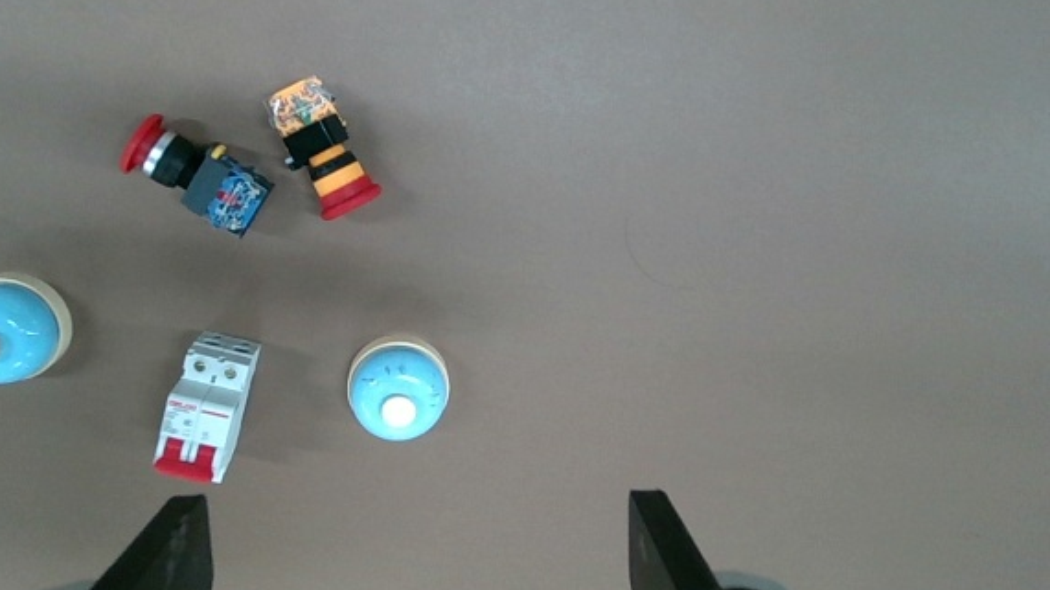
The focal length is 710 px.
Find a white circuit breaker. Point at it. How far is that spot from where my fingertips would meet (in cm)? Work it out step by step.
Where the fingertips would meet: pixel (418, 504), depth ≈ 16.4 cm
White circuit breaker: pixel (206, 403), depth ≈ 38.5 cm
Forward = object depth - fingertip depth = 38.5 - 16.4 = 22.1 cm
Right of the fingertips ≈ -13.0 cm
Down from the fingertips ≈ 2.6 cm
Total distance = √(forward² + right² + down²) = √(22.1² + (-13.0)² + 2.6²) = 25.8 cm
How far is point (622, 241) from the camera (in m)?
0.450
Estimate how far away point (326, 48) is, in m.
0.409
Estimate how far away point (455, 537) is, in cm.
48.6
